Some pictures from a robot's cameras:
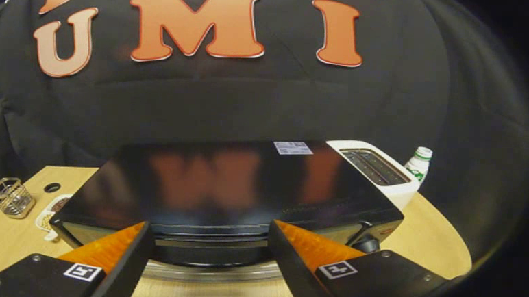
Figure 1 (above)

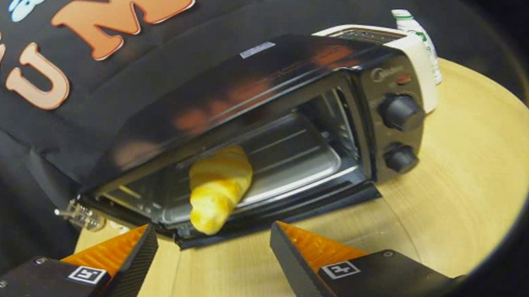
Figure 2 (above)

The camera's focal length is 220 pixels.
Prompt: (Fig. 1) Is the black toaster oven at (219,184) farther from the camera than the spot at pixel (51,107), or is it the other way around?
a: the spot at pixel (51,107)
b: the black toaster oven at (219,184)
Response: a: the spot at pixel (51,107)

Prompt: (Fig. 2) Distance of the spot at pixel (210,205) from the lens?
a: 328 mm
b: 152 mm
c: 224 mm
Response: c: 224 mm

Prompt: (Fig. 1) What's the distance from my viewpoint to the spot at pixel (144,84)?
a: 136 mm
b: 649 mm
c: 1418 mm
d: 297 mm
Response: b: 649 mm

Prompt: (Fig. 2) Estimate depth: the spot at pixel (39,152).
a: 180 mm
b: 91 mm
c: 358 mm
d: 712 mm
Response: d: 712 mm

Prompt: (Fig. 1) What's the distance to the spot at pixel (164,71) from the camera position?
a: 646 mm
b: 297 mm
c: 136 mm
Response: a: 646 mm

